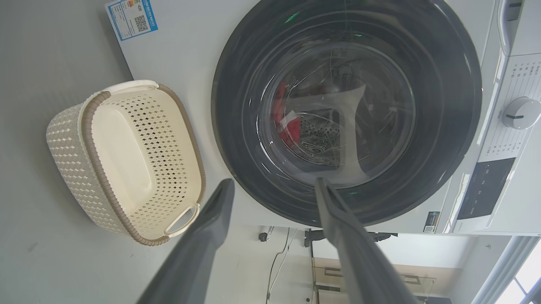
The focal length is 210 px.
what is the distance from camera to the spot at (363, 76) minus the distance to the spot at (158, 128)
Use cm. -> -6.6
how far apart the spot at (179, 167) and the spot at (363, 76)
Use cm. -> 42.6
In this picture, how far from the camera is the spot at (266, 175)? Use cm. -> 43.1
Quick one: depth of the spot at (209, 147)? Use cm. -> 46.8
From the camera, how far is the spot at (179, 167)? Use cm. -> 47.2
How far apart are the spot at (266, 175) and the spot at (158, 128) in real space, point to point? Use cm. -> 25.4
